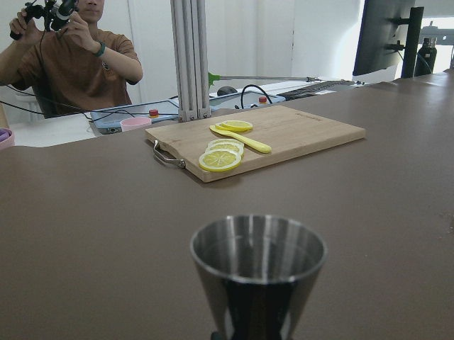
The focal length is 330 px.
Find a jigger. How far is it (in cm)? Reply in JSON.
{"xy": [259, 263], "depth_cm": 13.6}
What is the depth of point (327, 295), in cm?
26.0
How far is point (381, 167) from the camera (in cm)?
48.0
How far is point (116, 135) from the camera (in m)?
0.645
